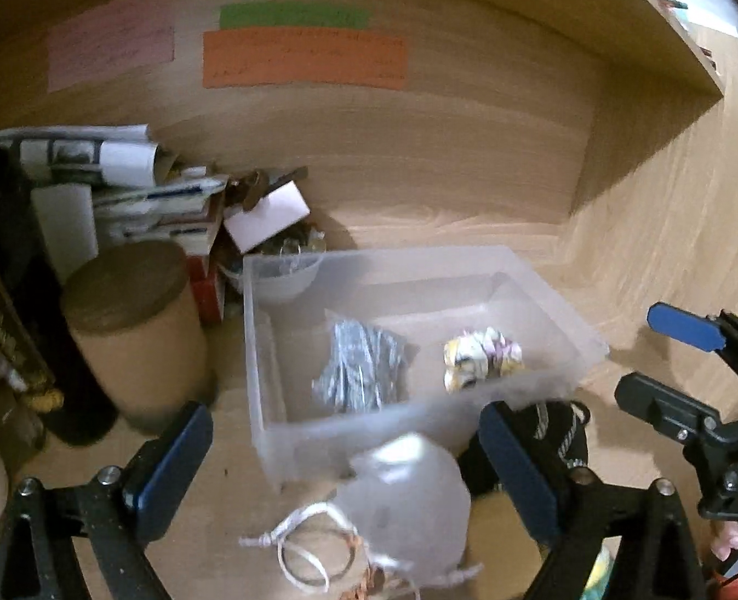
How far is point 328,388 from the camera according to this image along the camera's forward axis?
0.210m

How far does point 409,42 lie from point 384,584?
45.0 centimetres

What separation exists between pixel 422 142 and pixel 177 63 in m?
0.276

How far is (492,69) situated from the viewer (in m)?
0.311

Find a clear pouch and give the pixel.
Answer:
[406,503]

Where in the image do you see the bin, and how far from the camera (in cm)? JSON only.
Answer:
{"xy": [553, 295], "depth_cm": 26.6}

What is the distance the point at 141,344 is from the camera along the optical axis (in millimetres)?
146

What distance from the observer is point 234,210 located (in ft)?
0.877

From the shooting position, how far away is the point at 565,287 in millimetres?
425

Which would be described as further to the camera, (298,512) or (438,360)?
(438,360)

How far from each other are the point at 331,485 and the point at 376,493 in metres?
0.067

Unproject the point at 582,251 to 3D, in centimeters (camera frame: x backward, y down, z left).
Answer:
(-45.9, -7.9, -34.5)

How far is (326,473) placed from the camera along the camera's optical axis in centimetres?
18.7

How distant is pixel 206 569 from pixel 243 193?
284 millimetres

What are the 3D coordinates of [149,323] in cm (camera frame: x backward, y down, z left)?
(-14.6, 1.1, 11.2)

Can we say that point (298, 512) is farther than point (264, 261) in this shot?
No

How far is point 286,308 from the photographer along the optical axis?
29.2 cm

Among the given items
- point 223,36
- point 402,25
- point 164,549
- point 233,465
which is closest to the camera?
point 164,549

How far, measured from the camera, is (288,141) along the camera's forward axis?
30.9cm
